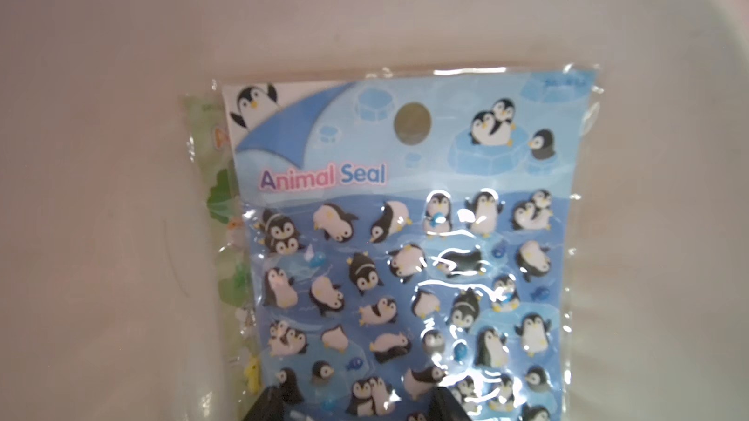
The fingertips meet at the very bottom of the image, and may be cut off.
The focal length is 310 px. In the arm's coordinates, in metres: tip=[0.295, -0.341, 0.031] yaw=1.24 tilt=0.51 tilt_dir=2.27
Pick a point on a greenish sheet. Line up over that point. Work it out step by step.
Greenish sheet: pixel (230, 245)
Spot straight below the gripper: (346, 391)
Error right in the picture ≈ -0.036 m
Error up in the picture ≈ 0.046 m
Picture right, in the arm's axes = (cos(yaw), sin(yaw)) = (cos(1.24), sin(1.24)) = (0.325, 0.946)
Picture up, in the arm's axes = (-sin(yaw), cos(yaw)) = (-0.946, 0.325)
Move = error right * picture right + error up * picture up = -0.036 * (0.325, 0.946) + 0.046 * (-0.946, 0.325) = (-0.055, -0.019) m
Target = tip + move = (0.295, -0.341) + (-0.055, -0.019) = (0.240, -0.360) m
Distance to move = sqrt((-0.055)^2 + (-0.019)^2) = 0.058 m
Already lined up (within 0.02 m)? 0.058 >= 0.02, so no
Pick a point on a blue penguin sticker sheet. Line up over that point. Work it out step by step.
Blue penguin sticker sheet: pixel (400, 270)
Spot straight below the gripper: (346, 391)
Error right in the picture ≈ 0.018 m
Error up in the picture ≈ 0.038 m
Picture right, in the arm's axes = (cos(yaw), sin(yaw)) = (cos(1.24), sin(1.24)) = (0.325, 0.946)
Picture up, in the arm's axes = (-sin(yaw), cos(yaw)) = (-0.946, 0.325)
Move = error right * picture right + error up * picture up = 0.018 * (0.325, 0.946) + 0.038 * (-0.946, 0.325) = (-0.030, 0.029) m
Target = tip + move = (0.295, -0.341) + (-0.030, 0.029) = (0.265, -0.312) m
Distance to move = sqrt((-0.030)^2 + 0.029^2) = 0.042 m
Already lined up (within 0.02 m)? 0.042 >= 0.02, so no
